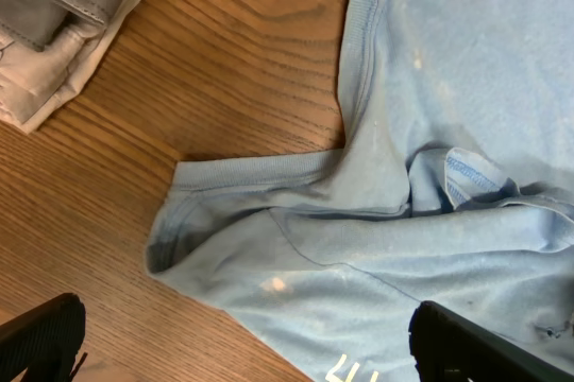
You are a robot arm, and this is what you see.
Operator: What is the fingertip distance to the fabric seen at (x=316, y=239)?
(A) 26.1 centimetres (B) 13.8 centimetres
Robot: (B) 13.8 centimetres
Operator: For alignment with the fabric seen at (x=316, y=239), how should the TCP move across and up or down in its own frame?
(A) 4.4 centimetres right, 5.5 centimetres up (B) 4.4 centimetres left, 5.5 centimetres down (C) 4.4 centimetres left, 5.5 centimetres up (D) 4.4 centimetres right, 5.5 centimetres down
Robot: (D) 4.4 centimetres right, 5.5 centimetres down
